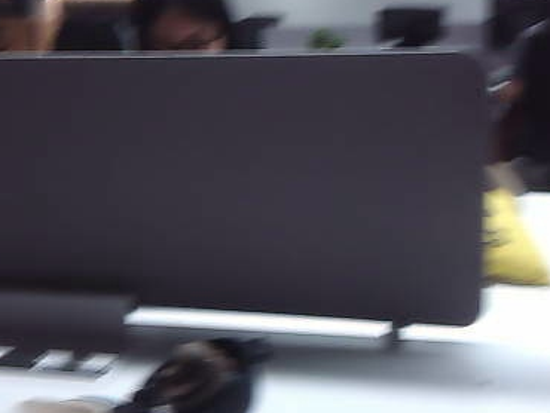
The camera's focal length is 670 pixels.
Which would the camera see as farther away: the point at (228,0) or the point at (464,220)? The point at (228,0)
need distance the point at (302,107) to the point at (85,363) 14.9 inches
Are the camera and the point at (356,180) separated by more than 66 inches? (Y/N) N
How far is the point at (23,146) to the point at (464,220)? 20.6 inches
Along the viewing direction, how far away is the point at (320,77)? 28.7 inches
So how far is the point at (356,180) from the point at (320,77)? 4.8 inches
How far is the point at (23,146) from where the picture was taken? 31.9 inches
